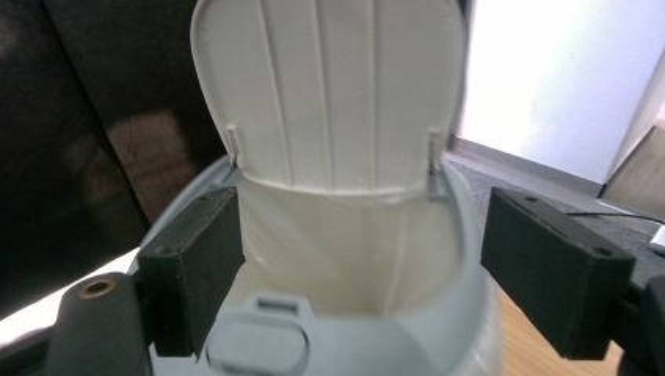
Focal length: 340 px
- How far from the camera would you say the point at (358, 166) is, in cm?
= 24.9
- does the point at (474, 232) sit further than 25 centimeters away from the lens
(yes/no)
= no
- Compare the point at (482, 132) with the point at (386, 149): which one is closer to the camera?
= point at (386, 149)
